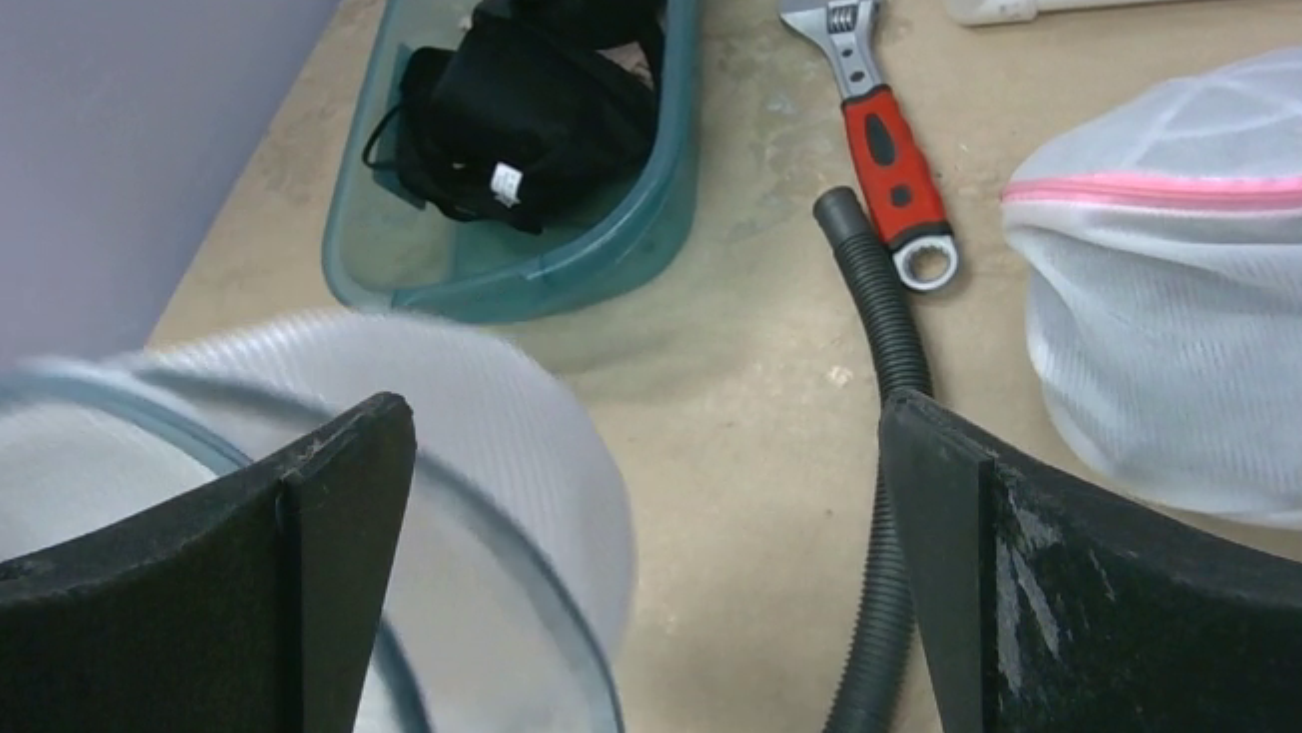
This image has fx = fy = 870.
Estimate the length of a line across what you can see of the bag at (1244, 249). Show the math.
Physical size ≈ 16.4 cm
Endpoints: (1244, 62), (1244, 520)
Apparent size = 520 − 62 = 458 px
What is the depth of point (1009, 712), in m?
0.098
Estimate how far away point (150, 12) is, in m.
0.768
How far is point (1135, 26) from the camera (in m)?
0.442
